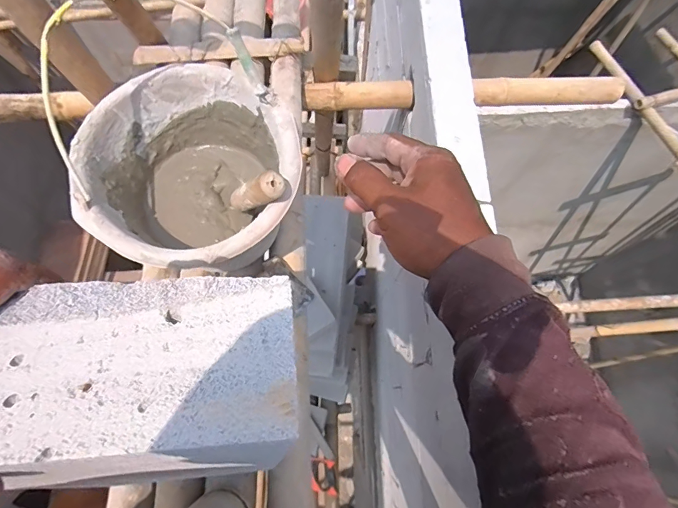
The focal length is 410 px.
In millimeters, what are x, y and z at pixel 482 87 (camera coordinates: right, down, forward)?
(307, -356, 875)

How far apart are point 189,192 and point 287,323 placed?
0.488 meters

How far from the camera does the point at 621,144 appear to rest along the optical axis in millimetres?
2403

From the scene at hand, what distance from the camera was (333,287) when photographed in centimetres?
144.2

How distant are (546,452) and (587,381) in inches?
1.62

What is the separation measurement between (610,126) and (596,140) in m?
0.123

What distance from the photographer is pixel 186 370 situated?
0.581ft

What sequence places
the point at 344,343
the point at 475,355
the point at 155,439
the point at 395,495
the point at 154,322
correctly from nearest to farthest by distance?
the point at 155,439
the point at 154,322
the point at 475,355
the point at 395,495
the point at 344,343

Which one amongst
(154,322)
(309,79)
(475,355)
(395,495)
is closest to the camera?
(154,322)

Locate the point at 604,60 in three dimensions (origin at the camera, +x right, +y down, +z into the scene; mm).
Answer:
(1511, -1102, 2333)

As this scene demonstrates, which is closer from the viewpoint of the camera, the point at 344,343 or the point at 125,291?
the point at 125,291

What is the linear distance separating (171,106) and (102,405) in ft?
1.739

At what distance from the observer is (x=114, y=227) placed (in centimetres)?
47.3

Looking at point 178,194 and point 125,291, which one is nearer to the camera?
point 125,291

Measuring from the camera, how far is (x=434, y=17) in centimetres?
72.8

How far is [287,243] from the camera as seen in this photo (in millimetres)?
674

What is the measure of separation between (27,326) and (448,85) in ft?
2.234

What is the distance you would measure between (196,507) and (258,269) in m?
0.327

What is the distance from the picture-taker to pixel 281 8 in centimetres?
85.9

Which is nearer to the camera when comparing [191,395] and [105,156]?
[191,395]

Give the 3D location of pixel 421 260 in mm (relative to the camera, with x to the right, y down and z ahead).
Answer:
(50, 4, 248)

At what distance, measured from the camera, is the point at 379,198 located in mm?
264

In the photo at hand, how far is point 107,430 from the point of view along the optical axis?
0.529 feet
